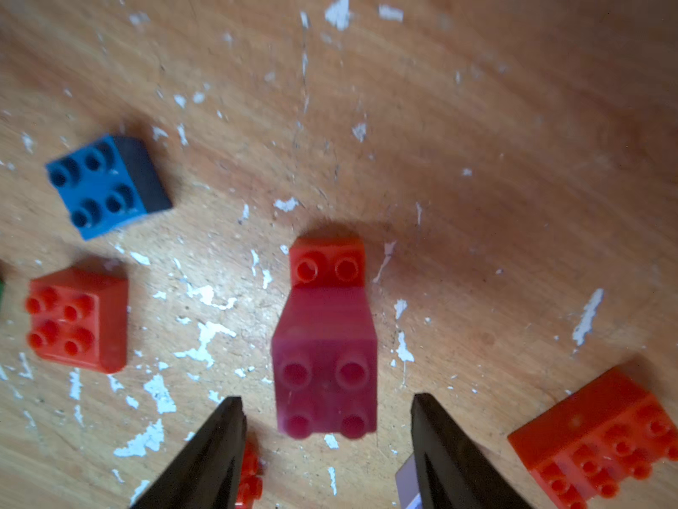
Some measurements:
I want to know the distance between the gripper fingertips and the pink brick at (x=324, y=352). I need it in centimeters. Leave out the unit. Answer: 2.7
